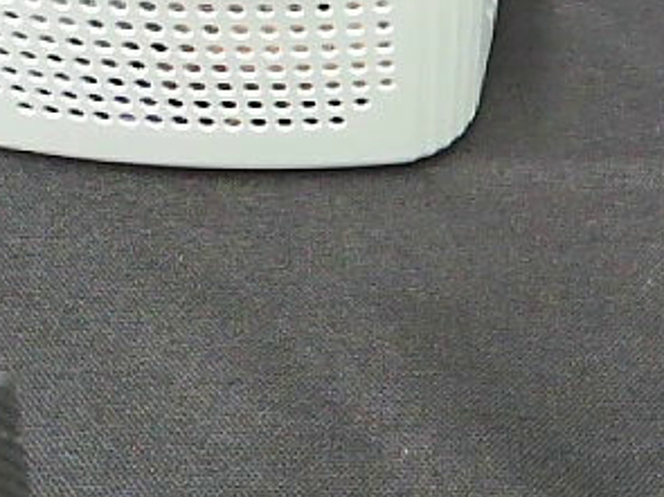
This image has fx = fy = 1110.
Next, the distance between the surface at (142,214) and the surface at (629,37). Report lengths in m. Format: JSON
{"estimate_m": 0.235}

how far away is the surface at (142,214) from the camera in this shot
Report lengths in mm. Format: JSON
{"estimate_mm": 465}

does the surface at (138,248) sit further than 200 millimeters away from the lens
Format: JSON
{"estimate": true}

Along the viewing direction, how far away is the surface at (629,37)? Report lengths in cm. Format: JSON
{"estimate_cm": 50.7}

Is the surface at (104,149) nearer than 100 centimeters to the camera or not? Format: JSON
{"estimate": true}

